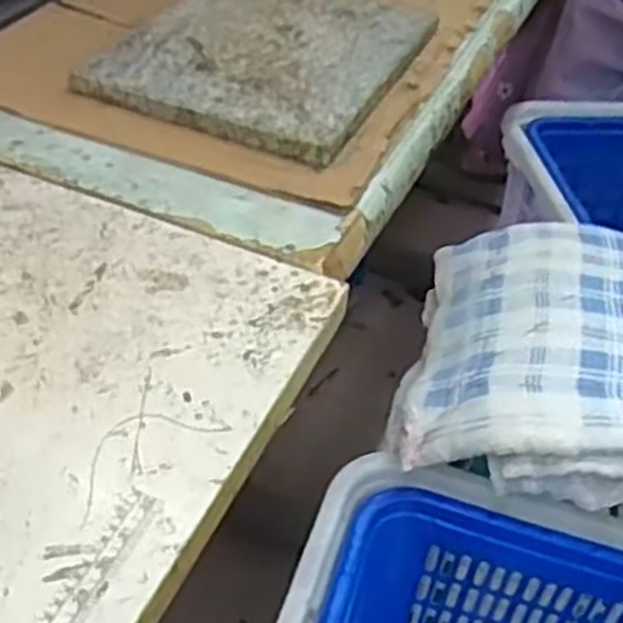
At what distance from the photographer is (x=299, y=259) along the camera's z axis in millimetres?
785

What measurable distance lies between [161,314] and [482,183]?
161.1cm

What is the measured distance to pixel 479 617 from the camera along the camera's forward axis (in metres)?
1.12

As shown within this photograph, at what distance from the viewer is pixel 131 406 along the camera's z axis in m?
0.64

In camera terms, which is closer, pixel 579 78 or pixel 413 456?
pixel 413 456

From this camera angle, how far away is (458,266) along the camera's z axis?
1222mm

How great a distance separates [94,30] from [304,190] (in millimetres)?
390

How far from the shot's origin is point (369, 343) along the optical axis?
6.042ft

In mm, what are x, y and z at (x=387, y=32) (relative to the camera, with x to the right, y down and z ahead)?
(94, -343, 1099)

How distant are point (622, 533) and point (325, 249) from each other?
0.53m

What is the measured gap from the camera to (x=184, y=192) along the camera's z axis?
0.84 meters

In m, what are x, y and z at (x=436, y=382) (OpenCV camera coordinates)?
(0.150, 0.084, 1.042)

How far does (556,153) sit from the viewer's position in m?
1.75

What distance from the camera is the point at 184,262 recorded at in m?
0.77

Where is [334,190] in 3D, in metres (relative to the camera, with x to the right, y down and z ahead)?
(0.022, -0.117, 0.858)

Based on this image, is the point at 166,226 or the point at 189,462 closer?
the point at 189,462

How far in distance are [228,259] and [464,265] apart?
52.4cm

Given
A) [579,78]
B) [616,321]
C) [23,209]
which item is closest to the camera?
[23,209]

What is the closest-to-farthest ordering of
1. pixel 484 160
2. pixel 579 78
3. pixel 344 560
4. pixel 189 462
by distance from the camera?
pixel 189 462, pixel 344 560, pixel 579 78, pixel 484 160

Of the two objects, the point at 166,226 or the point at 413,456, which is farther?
the point at 413,456

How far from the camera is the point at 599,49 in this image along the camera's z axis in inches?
74.83

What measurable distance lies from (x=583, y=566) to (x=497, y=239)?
0.45 meters

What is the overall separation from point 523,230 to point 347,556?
0.54 meters
